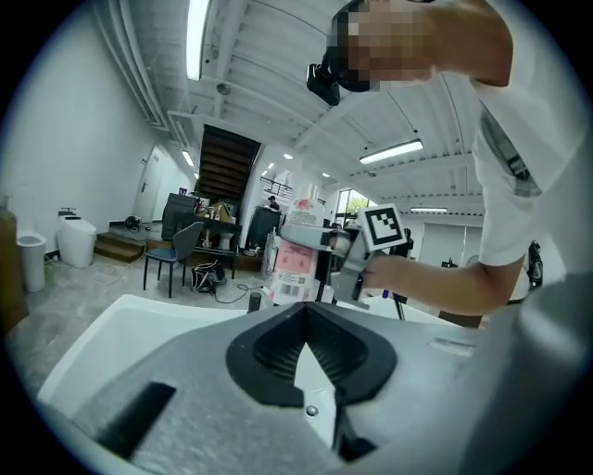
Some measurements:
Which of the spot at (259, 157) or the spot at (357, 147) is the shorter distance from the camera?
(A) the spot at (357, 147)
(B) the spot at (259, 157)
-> (A) the spot at (357, 147)
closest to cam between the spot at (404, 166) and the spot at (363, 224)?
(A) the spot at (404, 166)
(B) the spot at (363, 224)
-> (B) the spot at (363, 224)
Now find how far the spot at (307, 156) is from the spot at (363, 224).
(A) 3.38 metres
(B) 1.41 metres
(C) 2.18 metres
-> (A) 3.38 metres
